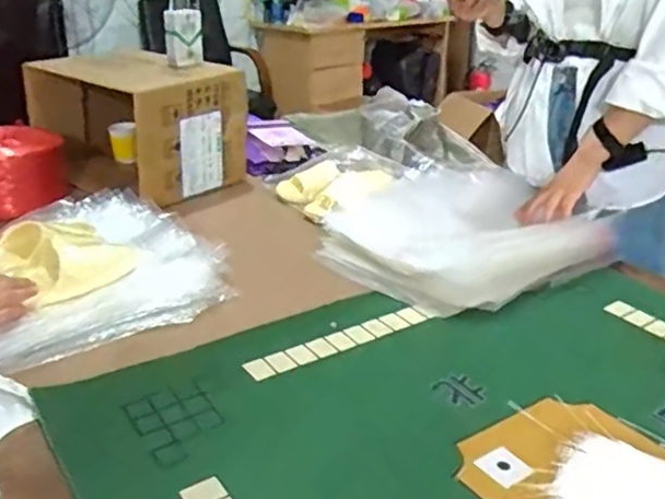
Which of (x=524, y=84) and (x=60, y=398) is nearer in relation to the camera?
(x=60, y=398)

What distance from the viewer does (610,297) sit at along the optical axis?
1.029m

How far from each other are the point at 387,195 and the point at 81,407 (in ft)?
2.523

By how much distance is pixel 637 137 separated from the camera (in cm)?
116.0

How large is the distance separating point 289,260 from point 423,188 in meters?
0.308

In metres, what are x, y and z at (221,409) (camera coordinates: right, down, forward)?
(-0.124, 0.178, 0.750)

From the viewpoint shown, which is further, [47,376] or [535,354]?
[535,354]

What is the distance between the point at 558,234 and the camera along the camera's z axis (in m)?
1.067

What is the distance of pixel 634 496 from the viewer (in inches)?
25.06

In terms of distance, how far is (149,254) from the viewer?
1021mm

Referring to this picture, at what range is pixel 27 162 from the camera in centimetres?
125.3

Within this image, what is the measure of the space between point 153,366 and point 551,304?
1.872 feet

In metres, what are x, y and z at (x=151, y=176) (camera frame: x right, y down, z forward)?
(-0.345, -0.138, 1.275)

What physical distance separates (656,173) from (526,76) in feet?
0.976

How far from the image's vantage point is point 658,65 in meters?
1.083

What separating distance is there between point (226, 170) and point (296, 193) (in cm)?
16.9

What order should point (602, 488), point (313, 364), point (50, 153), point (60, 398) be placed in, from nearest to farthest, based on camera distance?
point (602, 488) → point (60, 398) → point (313, 364) → point (50, 153)

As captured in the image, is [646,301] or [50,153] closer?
[646,301]

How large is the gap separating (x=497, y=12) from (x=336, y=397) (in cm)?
87.8

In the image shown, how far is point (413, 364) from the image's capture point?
2.798ft

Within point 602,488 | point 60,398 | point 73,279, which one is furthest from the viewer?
point 73,279

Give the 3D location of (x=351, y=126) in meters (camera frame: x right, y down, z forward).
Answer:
(0.049, -0.320, 1.769)

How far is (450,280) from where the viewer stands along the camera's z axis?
3.225ft
